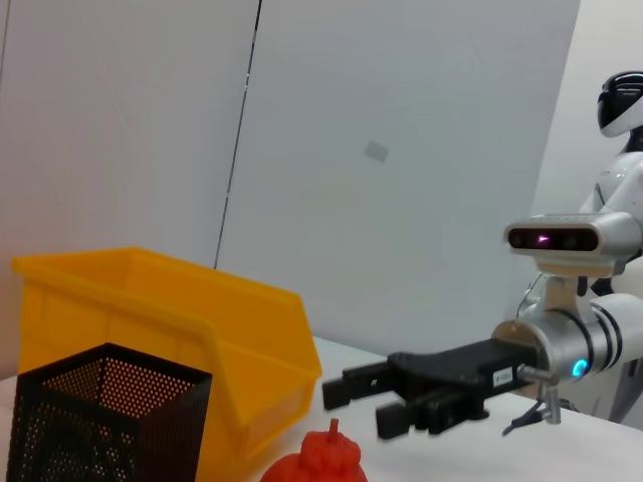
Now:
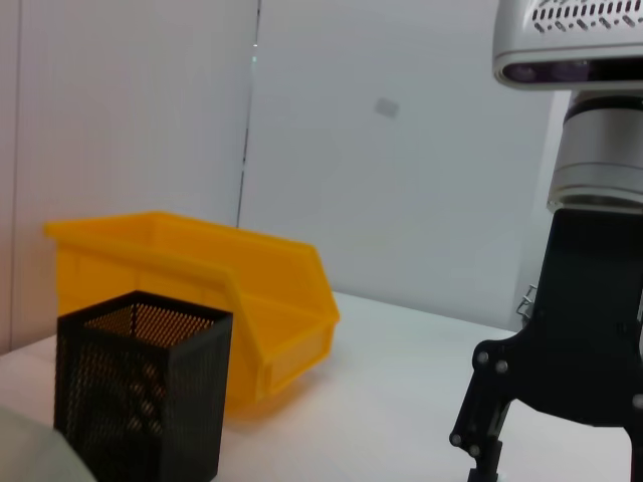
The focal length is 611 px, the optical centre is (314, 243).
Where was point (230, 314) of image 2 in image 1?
[209, 376]
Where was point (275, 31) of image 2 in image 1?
[268, 67]
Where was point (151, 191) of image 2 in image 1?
[129, 224]
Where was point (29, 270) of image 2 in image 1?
out of view
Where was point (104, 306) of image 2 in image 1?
[70, 362]
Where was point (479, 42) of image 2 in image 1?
[474, 92]
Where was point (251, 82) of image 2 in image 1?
[240, 117]
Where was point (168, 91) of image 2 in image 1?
[154, 123]
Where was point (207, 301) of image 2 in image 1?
[183, 354]
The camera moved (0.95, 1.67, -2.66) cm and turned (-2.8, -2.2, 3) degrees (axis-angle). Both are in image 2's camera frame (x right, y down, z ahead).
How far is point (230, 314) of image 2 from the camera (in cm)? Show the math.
Match in image 1: (209, 376)
Lens distortion: small
Corrected for the turn = (209, 376) rotated by (2.8, 2.2, -3) degrees = (240, 349)
Shift in y = 349 - 314 = 35 px
Pixels from centre = 349 - 243 = 106 px
Depth = (focal length · move down - pixels from centre · move ahead) / shift = (611 · 1.67 - 106 · (-2.66)) / 35 = (1020.37 - (-281.96)) / 35 = 1302.33 / 35 = 37.2 cm
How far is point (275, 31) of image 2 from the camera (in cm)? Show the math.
Match in image 1: (268, 67)
Lens distortion: small
Corrected for the turn = (268, 67) rotated by (2.8, 2.2, -3) degrees = (281, 37)
Shift in x = 281 - 275 = 6 px, too small to triangulate
Estimated depth ≈ 85.3 cm
